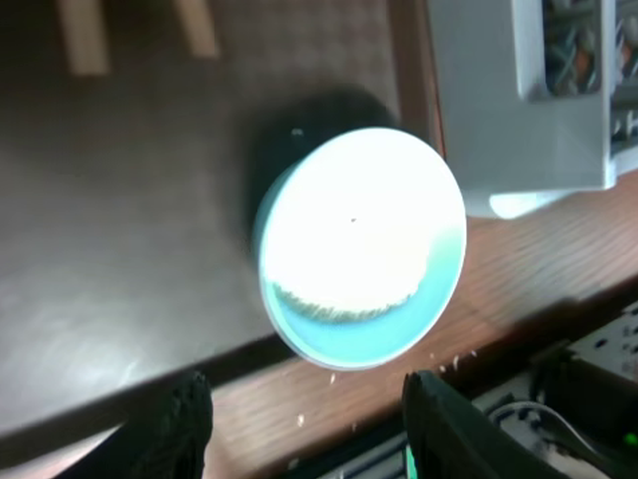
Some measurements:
### What's the depth to pixel (x=389, y=142)? Tell me briefly.
Somewhere near 22.1 cm.

### Give the depth of pixel (x=511, y=126) relative to the camera. Tell me briefly.
Estimated at 23.9 cm.

### Find the distance between pixel (x=177, y=148) and the camera. Tell me briefly.
Estimated at 20.7 cm.

### Give an estimate of the distance between pixel (x=177, y=148) and pixel (x=73, y=306). Tell me briefly.
Estimated: 8.9 cm.

### distance camera pixel (x=626, y=411)
Tell me briefly.
It's roughly 28.2 cm from the lens.

### distance from camera to pixel (x=406, y=184)? Tell me briefly.
Pixel (x=406, y=184) sits about 23.8 cm away.

### I'd like the distance from the camera to pixel (x=73, y=306). Tell me briefly.
I'd estimate 19.8 cm.

